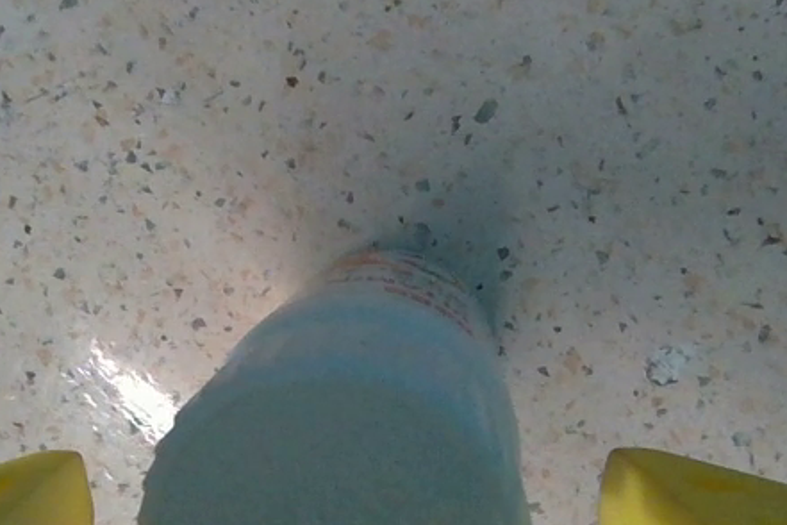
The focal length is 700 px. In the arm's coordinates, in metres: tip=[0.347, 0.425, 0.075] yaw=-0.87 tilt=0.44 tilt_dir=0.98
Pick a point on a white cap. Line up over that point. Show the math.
White cap: pixel (339, 504)
Going straight down, the gripper lands at: (343, 484)
Offset right in the picture ≈ 0.003 m
Offset up in the picture ≈ 0.009 m (measured parallel to the ground, though from here the point appears below the landing spot)
Picture right, in the arm's axes = (cos(yaw), sin(yaw)) = (cos(-0.87), sin(-0.87)) = (0.645, -0.764)
Picture up, in the arm's axes = (-sin(yaw), cos(yaw)) = (0.764, 0.645)
Move = offset right × picture right + offset up × picture up = 0.003 × (0.645, -0.764) + 0.009 × (0.764, 0.645) = (0.009, 0.004) m
Goal = tip + move = (0.347, 0.425) + (0.009, 0.004) = (0.356, 0.429) m
Distance to move = √(0.009² + 0.004²) = 0.010 m
Lined up already (within 0.02 m)? 0.010 < 0.02, so yes
